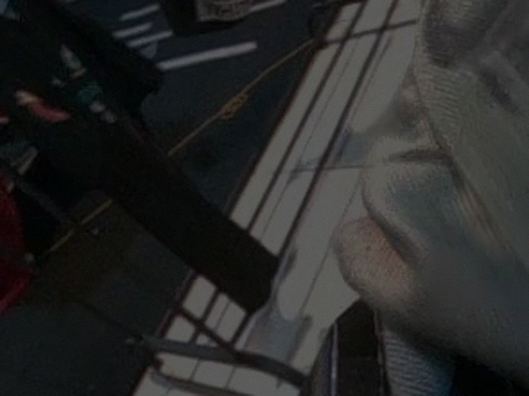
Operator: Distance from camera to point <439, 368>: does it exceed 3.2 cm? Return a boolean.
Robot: True
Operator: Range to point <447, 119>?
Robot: About 8.3 cm from the camera.
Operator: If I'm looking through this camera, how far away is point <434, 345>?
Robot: It's about 7.9 cm away.
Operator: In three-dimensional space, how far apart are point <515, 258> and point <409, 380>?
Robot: ~1.7 cm
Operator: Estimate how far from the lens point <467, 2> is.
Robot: I'd estimate 8.3 cm.
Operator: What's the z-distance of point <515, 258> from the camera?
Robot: Roughly 7.6 cm.
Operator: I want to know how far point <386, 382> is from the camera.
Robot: It's 7.7 cm away.
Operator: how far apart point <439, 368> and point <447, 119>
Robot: About 2.8 cm.
